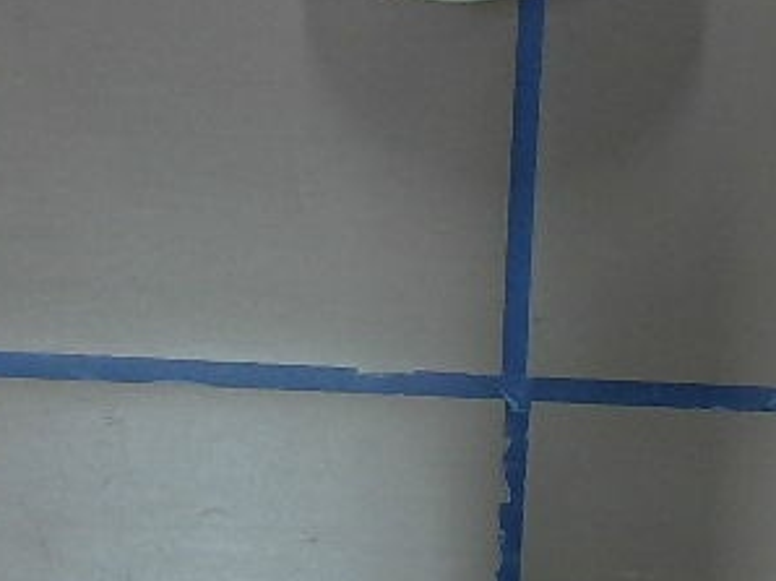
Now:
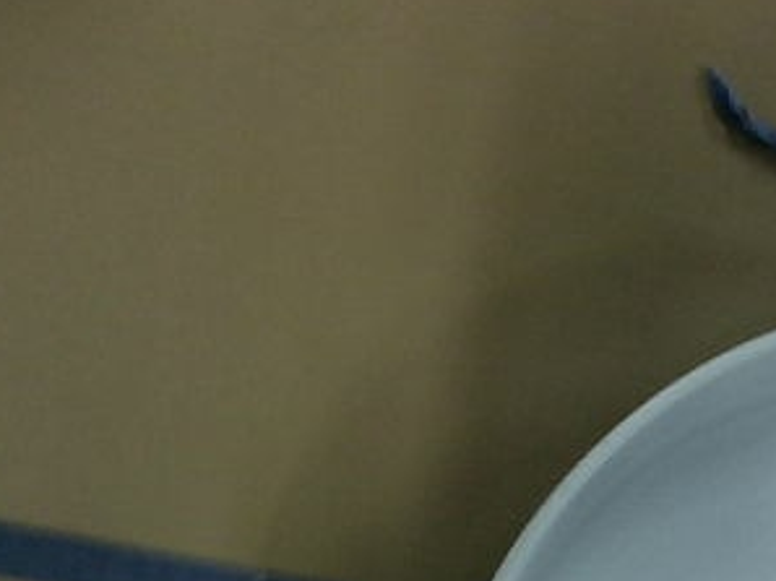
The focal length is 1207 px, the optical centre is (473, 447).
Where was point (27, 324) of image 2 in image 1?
[660, 291]
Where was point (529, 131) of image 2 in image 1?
out of view
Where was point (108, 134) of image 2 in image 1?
[682, 199]
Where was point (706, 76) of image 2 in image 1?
out of view
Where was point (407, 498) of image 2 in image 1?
out of view
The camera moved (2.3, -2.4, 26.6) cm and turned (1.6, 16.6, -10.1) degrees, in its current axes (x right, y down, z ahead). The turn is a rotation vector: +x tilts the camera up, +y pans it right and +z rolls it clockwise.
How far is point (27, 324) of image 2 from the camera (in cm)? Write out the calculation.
In image 1: (660, 291)
Lens distortion: small
With the camera's turn undone = (660, 291) rotated by (-1.6, -16.6, 10.1) degrees = (331, 330)
Shift in x = 331 − 27 = 304 px
Pixels from centre = 331 − 473 = -142 px
Depth = (focal length × move right − pixels from centre × move ahead) ÷ shift = (1207 × 2.3 − (-142) × 26.6) ÷ 304 = (2776.1 − (-3777.2)) ÷ 304 = 6553.3 ÷ 304 = 21.6 cm
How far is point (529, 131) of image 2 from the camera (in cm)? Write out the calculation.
In image 1: out of view, so can't triangulate
Depth ≈ 23.5 cm
